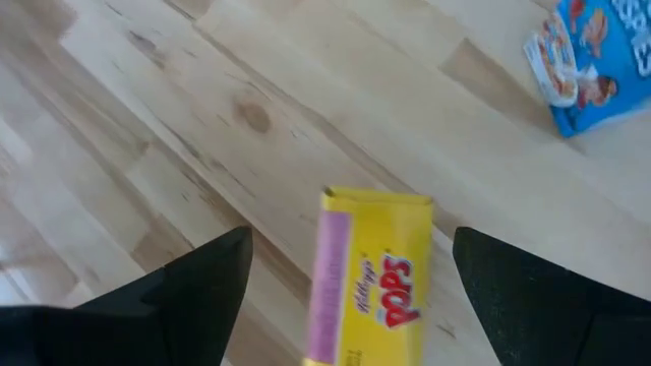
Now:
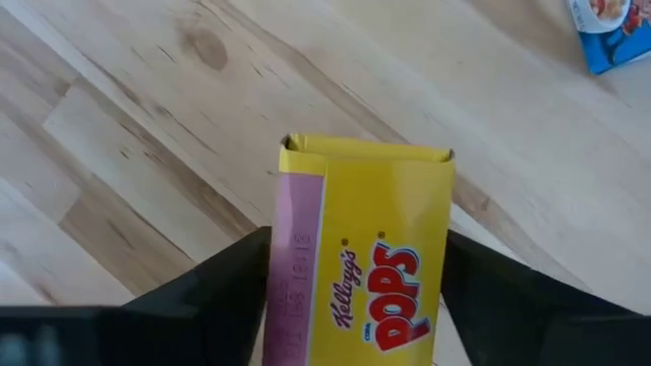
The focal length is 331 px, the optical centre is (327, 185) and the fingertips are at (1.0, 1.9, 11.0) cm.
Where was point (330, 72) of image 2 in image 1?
[350, 136]
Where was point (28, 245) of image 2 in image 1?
[106, 271]
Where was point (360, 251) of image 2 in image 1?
[374, 261]
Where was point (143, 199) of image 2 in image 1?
[197, 234]
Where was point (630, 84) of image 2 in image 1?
[594, 145]
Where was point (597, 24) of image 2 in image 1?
[560, 101]
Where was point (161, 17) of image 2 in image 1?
[220, 94]
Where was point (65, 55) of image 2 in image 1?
[147, 122]
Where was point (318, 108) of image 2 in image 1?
[341, 163]
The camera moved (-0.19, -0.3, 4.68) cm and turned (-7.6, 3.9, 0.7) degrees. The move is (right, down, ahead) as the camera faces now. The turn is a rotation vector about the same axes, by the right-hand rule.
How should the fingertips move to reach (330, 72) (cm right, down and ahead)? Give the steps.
Same point in image 1: (350, 136)
Lens distortion: small
Corrected for the turn = (350, 136) rotated by (7.6, -3.9, -0.7) degrees = (327, 90)
Parallax in y = 90 − 72 = 18 px
Pixels from centre = 90 − 185 = -95 px
Depth = (focal length × move down − pixels from centre × move ahead) ÷ parallax = (331 × (-0.3) − (-95) × 4.68) ÷ 18 = (-99.3 − (-444.6)) ÷ 18 = 345.3 ÷ 18 = 19.2 cm
Right of the camera = (x − centre x) × depth ÷ focal length = (330 − 327) × 19.2 ÷ 331 = 0.2 cm
Down from the camera = (y − centre y) × depth ÷ focal length = (72 − 185) × 19.2 ÷ 331 = -6.6 cm
From the fingertips = (right, down, depth) − fingertips = (0.2, -6.6, 19.2) − (1.0, 1.9, 11.0) = (-0.8, -8.5, 8.2) cm
Between the fingers? no
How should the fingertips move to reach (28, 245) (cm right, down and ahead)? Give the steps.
Same point in image 1: (106, 271)
Lens distortion: small
Corrected for the turn = (106, 271) rotated by (7.6, -3.9, -0.7) degrees = (79, 231)
Parallax in x = 79 − 28 = 51 px
Pixels from centre = 79 − 327 = -248 px
Depth = (focal length × move right − pixels from centre × move ahead) ÷ parallax = (331 × (-0.19) − (-248) × 4.68) ÷ 51 = (-62.89 − (-1160.64)) ÷ 51 = 1097.75 ÷ 51 = 21.5 cm
Right of the camera ≈ -19.7 cm
Down from the camera ≈ 4.0 cm
From the fingertips = (right, down, depth) − fingertips = (-19.7, 4.0, 21.5) − (1.0, 1.9, 11.0) = (-20.7, 2.1, 10.5) cm
Between the fingers? no
